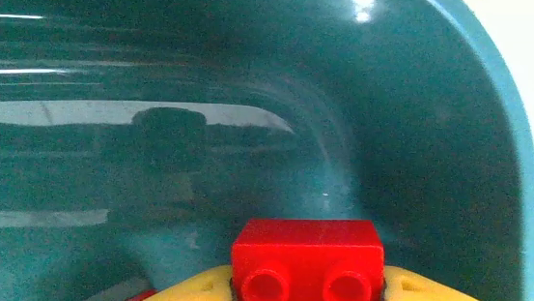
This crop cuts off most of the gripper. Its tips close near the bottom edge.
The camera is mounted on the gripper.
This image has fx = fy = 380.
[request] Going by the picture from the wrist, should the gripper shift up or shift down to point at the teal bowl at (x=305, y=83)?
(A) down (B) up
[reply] (B)
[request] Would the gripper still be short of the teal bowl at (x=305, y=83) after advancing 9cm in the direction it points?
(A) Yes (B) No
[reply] (B)
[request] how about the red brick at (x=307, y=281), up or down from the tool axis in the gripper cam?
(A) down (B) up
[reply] (B)
